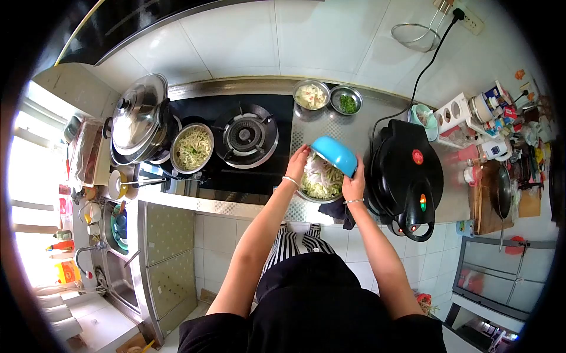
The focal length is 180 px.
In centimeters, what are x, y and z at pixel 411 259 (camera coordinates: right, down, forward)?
(117.6, 75.5, 131.4)

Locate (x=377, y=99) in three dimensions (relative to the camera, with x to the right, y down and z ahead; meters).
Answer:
(0.396, -0.363, 0.676)

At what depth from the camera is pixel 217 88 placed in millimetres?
692

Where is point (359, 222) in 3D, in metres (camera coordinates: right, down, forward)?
(0.188, 0.110, 0.442)

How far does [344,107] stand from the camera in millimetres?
664

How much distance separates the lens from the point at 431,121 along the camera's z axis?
23.93 inches

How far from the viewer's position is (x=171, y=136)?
619 millimetres

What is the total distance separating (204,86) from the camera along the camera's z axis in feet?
2.24

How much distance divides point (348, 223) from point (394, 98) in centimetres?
60.0

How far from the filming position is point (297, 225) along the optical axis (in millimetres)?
1340

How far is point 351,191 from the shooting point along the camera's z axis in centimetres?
47.4

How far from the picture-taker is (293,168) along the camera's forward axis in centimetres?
46.4

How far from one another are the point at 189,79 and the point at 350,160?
29.81 inches

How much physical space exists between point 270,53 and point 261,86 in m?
0.19

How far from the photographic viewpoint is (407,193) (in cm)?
51.0
